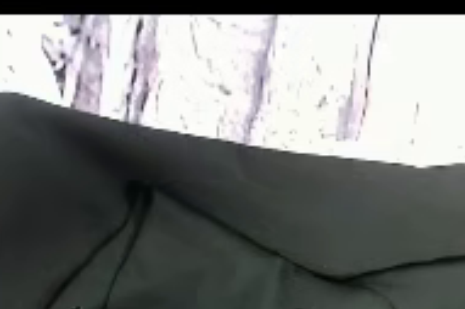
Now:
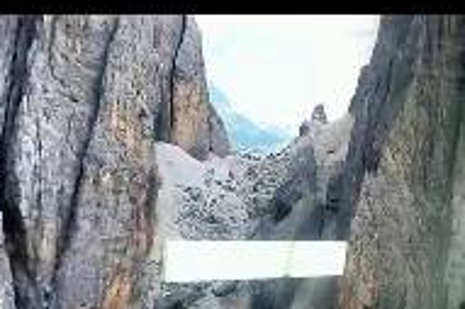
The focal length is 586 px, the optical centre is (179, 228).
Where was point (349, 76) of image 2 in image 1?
out of view
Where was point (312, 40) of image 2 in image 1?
out of view
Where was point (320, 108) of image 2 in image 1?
out of view
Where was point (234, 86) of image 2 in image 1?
out of view
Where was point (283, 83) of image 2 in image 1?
out of view
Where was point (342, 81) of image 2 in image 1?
out of view
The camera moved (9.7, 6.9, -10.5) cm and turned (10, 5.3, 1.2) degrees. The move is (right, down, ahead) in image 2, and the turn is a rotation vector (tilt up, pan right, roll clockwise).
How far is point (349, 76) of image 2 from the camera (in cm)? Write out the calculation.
In image 1: out of view, so can't triangulate
Estimated depth ≈ 52.9 cm
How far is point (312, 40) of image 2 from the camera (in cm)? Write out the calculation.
In image 1: out of view, so can't triangulate
Estimated depth ≈ 50.0 cm
